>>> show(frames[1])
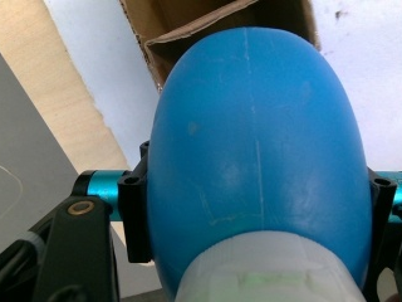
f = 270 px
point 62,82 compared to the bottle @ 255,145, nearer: bottle @ 255,145
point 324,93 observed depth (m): 0.08
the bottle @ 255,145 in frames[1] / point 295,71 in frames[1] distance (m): 0.03
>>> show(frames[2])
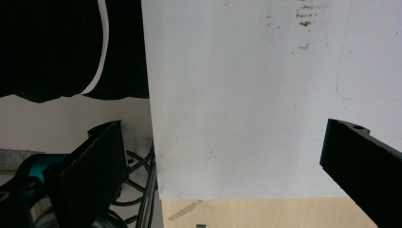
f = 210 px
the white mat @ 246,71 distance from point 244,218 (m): 0.31
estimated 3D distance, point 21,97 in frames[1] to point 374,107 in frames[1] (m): 1.13
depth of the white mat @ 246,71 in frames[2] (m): 0.32
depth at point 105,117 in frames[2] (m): 1.05
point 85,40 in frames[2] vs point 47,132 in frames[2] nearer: point 85,40 in frames[2]
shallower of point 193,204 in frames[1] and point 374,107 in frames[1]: point 193,204 in frames[1]
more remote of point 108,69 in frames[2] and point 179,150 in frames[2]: point 108,69 in frames[2]
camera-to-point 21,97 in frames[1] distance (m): 1.03
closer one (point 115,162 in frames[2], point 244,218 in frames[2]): point 115,162 in frames[2]
